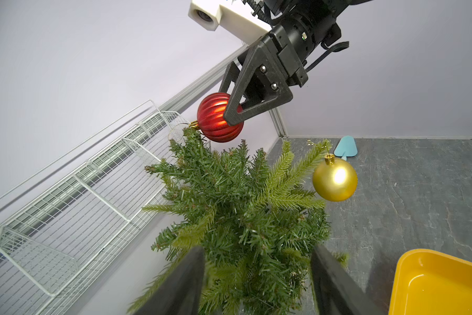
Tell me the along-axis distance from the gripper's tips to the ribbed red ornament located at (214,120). Approximately 124 mm
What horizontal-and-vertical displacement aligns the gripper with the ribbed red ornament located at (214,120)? Left 43 mm, up 33 mm
